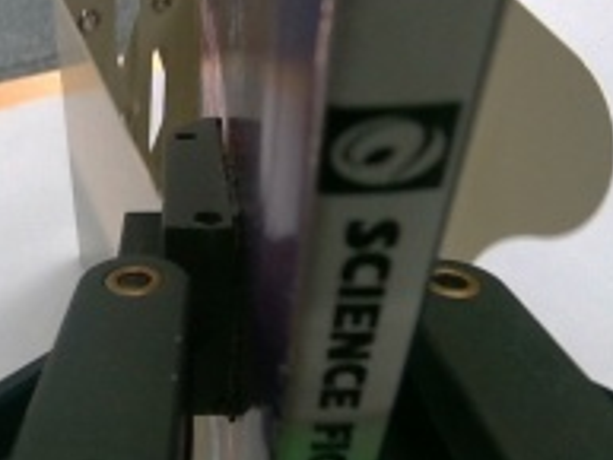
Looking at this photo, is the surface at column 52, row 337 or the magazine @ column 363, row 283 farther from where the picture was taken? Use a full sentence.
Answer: Out of the surface at column 52, row 337 and the magazine @ column 363, row 283, the one further from the camera is the surface at column 52, row 337.
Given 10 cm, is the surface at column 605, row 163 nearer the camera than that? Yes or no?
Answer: no
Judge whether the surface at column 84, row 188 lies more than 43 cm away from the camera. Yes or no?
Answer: no
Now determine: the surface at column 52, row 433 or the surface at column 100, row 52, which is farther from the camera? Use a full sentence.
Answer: Between the surface at column 52, row 433 and the surface at column 100, row 52, the object deeper in the scene is the surface at column 100, row 52.
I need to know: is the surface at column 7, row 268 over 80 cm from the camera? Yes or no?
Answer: no
